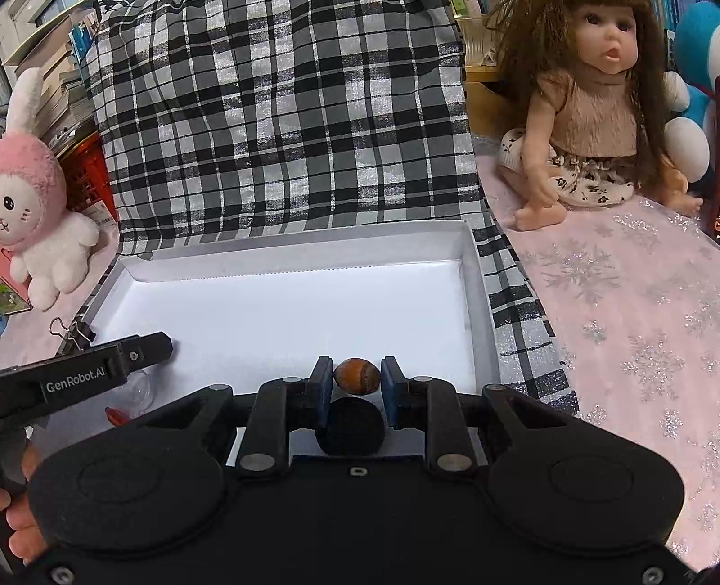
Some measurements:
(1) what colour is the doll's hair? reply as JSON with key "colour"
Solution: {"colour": "brown"}
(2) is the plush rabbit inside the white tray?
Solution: No, it's outside the tray.
(3) checking depth order, the long-haired doll at <599, 113> or the brown hazelnut at <357, 376> nearer the camera?
Solution: the brown hazelnut
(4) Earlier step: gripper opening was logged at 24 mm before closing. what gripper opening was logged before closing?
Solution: The logged opening was 24 mm.
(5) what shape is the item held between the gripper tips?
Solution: It's roundish, like a small ball.
(6) The surface at <83, 258> is it farther from camera than the surface at <630, 181>? Answer yes or no.
Solution: yes
(7) Distance from camera: which is greater, the surface at <212, 187> or the surface at <399, 254>?
Solution: the surface at <212, 187>
